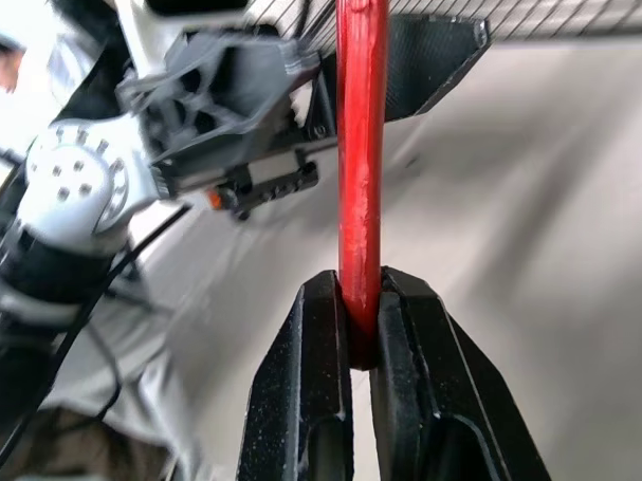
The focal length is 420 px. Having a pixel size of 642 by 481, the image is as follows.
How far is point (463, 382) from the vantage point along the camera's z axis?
0.062 metres

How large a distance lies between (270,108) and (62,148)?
0.146 m

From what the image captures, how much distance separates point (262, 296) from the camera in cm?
22.6

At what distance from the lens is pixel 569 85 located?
16.4 centimetres

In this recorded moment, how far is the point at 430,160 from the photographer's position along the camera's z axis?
0.192 meters

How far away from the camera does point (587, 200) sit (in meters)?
0.138

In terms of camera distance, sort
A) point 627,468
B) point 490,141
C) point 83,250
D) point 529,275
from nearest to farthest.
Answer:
point 627,468 → point 529,275 → point 490,141 → point 83,250

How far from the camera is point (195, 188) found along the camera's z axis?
5.31 inches

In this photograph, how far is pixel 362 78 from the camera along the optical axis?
0.236 feet

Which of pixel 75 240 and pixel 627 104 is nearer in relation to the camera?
pixel 627 104

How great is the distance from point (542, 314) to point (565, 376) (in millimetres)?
20

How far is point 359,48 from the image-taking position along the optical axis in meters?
0.071

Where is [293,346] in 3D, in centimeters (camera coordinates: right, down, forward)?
(-0.4, 1.7, 6.8)

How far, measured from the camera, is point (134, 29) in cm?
14.5

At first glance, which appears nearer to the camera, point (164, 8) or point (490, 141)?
point (164, 8)

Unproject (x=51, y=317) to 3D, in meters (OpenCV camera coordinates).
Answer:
(-0.151, 0.043, 0.229)

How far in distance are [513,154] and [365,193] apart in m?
0.116

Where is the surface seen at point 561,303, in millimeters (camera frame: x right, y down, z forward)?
(73, 19, 128)

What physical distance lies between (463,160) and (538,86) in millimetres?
41

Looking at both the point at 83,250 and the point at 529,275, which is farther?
the point at 83,250

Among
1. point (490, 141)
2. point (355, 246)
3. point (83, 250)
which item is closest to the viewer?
point (355, 246)

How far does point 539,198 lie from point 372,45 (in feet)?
0.346

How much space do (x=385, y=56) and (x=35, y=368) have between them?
262 millimetres
